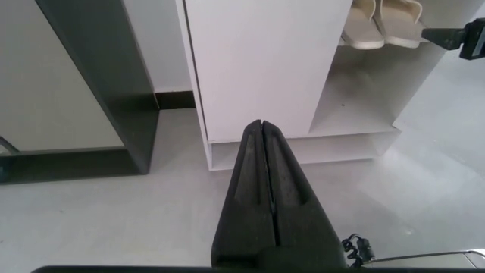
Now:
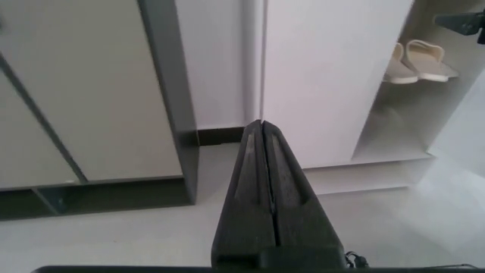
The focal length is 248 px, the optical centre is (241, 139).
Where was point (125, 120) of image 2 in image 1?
[38, 89]
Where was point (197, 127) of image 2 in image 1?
[154, 90]
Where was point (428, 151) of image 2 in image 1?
[393, 124]
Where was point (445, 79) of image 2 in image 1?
[416, 45]
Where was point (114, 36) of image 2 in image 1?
out of view
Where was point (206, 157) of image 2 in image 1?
[165, 122]
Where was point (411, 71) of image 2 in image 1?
[379, 33]
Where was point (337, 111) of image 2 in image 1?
[288, 81]
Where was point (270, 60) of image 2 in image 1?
[197, 18]
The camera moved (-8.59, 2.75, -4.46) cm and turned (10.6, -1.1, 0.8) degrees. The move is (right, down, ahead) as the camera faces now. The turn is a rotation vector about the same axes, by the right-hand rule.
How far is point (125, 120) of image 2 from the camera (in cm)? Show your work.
Same point in image 1: (38, 89)
Lens distortion: small
Without the rotation = (38, 89) rotated by (-10.6, 1.1, -0.8) degrees = (49, 139)
Disparity in x = 49 − 125 = -76 px
Pixels from centre = 49 − 241 = -192 px
Depth = (focal length × move right − pixels from centre × move ahead) ÷ disparity = (248 × (-8.59) − (-192) × (-4.46)) ÷ (-76) = (-2130.32 − 856.32) ÷ (-76) = -2986.64 ÷ (-76) = 39.3 cm
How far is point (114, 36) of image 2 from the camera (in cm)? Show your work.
Same point in image 1: out of view, so can't triangulate
Estimated depth ≈ 30.5 cm
